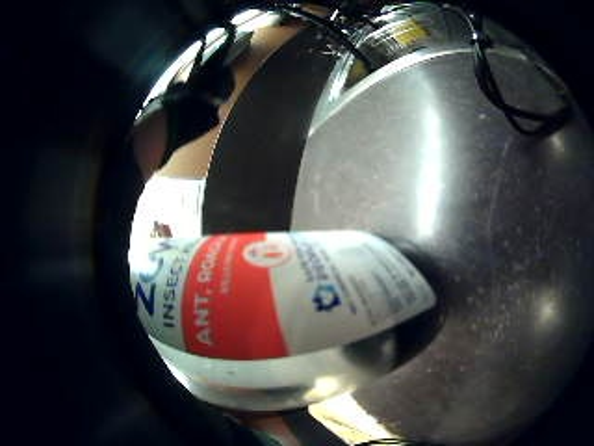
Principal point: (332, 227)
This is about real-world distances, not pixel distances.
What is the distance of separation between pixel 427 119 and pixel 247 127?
0.38m

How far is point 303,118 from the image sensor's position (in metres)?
0.32

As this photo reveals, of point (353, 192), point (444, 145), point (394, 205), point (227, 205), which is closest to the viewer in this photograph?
point (444, 145)

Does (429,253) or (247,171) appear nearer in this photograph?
(429,253)

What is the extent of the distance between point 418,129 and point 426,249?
0.323 feet

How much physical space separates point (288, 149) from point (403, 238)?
345mm

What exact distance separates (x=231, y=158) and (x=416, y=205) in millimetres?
375

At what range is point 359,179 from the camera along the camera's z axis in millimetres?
150

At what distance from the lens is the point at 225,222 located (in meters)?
0.28

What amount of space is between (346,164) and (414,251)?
0.434 feet

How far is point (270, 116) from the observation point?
0.28 meters

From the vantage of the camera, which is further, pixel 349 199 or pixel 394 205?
pixel 349 199

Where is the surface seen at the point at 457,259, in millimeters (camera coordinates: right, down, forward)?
(78, 20, 67)

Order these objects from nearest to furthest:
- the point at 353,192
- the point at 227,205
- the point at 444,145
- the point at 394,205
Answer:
1. the point at 444,145
2. the point at 394,205
3. the point at 353,192
4. the point at 227,205

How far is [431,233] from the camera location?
0.276 feet

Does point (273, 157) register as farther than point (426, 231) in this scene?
Yes

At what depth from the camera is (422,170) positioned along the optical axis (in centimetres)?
9.0

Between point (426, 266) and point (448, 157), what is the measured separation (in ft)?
0.26

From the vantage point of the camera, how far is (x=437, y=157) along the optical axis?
7.9 cm

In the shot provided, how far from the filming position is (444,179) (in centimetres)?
7.5

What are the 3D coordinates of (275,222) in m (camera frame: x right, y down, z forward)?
(-0.143, -0.015, 0.341)

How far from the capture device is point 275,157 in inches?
12.24

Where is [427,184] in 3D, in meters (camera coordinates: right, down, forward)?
(0.069, -0.031, 0.086)
